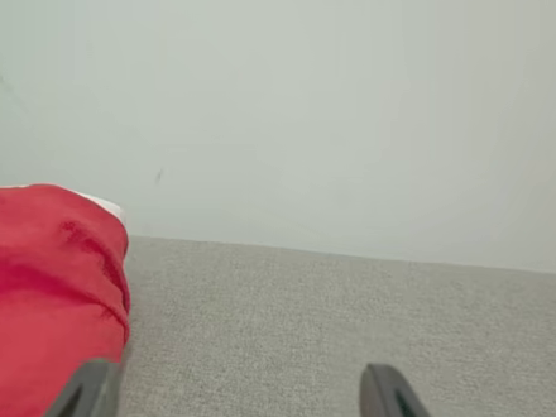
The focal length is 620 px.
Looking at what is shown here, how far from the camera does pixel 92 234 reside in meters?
0.29

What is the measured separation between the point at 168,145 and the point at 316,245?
18.2 cm

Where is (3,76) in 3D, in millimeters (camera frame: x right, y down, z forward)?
(-264, -126, 599)

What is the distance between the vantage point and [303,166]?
24.53 inches

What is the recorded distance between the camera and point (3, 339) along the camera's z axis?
0.24 m

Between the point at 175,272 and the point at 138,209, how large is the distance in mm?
270

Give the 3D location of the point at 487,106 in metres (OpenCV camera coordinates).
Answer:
(0.191, -0.092, 0.596)

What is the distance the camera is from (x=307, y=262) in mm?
430

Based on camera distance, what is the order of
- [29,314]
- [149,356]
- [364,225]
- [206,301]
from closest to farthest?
[29,314], [149,356], [206,301], [364,225]

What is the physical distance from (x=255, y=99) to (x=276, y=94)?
2.0 cm

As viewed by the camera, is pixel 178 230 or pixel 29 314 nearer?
pixel 29 314

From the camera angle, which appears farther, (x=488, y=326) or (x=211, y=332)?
(x=488, y=326)

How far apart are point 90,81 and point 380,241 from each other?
328mm

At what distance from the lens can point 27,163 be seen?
630mm

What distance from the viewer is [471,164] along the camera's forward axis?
24.24 inches

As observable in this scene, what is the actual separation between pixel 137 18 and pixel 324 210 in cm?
25.3

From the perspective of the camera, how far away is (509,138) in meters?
0.61

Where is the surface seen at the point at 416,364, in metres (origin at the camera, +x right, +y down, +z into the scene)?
(0.071, 0.081, 0.316)

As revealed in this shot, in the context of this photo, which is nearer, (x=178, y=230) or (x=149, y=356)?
(x=149, y=356)

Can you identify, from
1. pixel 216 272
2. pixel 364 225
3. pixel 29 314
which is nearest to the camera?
pixel 29 314

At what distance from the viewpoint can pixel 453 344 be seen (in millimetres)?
343

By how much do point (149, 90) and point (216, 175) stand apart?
0.10 m

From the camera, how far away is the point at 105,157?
0.62 metres
